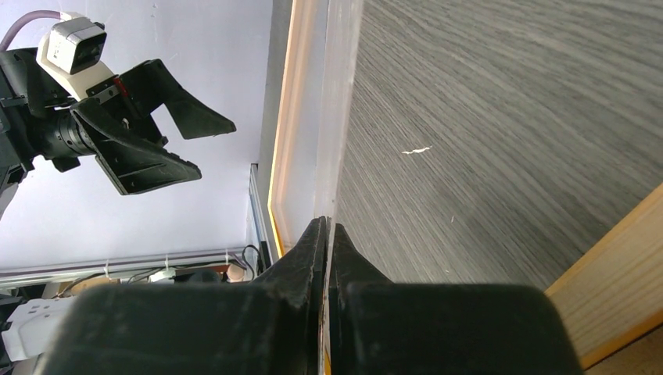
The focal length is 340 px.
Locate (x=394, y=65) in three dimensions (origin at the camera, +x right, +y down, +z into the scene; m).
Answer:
(0.034, -0.070, 0.190)

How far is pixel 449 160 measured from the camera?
15.1 centimetres

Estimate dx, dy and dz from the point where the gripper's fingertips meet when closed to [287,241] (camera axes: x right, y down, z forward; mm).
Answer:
(-55, 49, 274)

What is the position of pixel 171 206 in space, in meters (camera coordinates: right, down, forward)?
(-0.372, 0.041, 0.774)

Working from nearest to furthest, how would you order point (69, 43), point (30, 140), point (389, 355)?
1. point (389, 355)
2. point (69, 43)
3. point (30, 140)

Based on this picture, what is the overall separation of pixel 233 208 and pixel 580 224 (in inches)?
31.49

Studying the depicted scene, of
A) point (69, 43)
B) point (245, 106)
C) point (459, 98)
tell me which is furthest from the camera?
point (245, 106)

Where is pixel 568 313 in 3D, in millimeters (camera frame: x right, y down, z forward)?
(59, 32, 84)

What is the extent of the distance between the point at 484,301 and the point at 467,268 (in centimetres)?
11.8

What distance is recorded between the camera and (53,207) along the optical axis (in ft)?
2.275

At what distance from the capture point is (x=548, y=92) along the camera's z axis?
0.347ft

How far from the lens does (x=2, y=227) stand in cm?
69.0

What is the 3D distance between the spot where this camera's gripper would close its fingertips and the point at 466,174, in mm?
64

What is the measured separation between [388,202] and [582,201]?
11.2cm

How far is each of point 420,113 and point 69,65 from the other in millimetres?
336

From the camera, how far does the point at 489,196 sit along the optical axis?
0.426 ft

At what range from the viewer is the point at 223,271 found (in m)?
0.880

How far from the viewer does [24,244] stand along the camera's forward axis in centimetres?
72.7

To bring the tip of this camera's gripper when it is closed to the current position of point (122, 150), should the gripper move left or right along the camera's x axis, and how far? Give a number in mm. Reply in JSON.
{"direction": "left", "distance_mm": 205}

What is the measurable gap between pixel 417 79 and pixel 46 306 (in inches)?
21.89

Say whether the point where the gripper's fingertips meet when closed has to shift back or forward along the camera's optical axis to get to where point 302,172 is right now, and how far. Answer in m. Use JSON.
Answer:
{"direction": "forward", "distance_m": 0.219}

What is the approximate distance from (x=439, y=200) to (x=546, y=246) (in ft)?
0.182

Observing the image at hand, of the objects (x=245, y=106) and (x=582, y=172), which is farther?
(x=245, y=106)

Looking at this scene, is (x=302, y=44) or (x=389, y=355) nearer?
(x=389, y=355)

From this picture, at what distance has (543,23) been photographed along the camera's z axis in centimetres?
10.6

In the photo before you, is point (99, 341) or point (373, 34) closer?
point (99, 341)

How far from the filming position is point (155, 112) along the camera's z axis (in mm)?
627
